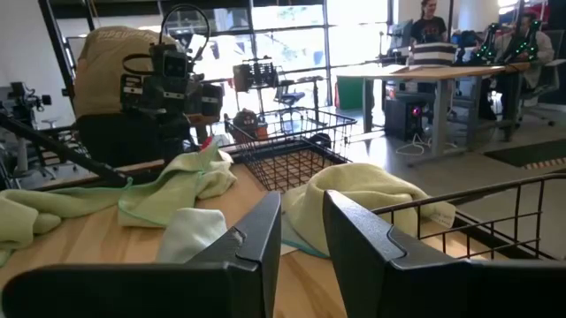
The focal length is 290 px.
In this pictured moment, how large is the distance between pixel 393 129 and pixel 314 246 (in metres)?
3.79

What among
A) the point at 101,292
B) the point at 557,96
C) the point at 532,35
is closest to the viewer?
the point at 101,292

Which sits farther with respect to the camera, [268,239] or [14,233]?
[14,233]

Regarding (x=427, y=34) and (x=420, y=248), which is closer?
(x=420, y=248)

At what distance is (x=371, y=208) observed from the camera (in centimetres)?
33.8

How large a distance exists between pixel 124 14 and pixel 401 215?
4763 mm

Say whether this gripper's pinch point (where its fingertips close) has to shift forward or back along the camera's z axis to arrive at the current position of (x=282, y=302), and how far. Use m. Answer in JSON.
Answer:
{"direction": "forward", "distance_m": 0.202}

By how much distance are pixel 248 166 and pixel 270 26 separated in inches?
160.85

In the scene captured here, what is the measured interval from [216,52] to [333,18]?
73.59 inches

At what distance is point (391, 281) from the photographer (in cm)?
5.8

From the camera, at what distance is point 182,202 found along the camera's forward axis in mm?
531

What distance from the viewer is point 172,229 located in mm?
259

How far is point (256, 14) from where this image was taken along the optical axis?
423.7cm

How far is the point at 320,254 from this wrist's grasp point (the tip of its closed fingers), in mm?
293

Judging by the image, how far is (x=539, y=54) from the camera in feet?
10.37

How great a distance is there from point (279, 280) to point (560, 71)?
15.557 feet

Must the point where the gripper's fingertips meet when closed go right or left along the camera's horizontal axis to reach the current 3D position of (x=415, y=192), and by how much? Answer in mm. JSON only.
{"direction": "right", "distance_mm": 175}

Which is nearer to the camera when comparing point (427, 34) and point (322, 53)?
point (427, 34)

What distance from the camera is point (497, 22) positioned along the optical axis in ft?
11.08

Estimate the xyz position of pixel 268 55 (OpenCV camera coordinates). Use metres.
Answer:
(-0.200, -1.571, 4.395)

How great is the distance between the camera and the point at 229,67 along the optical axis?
14.163ft

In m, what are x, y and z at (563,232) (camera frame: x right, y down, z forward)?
(1.660, 0.441, 1.678)

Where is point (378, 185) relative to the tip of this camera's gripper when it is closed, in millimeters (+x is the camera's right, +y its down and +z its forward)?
(123, 19, 288)

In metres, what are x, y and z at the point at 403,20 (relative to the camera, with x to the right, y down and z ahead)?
(1.815, -2.038, 4.239)

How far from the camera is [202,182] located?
1.903 ft

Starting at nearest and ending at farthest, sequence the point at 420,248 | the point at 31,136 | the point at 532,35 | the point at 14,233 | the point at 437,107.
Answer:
1. the point at 420,248
2. the point at 14,233
3. the point at 31,136
4. the point at 437,107
5. the point at 532,35

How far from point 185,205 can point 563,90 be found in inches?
201.57
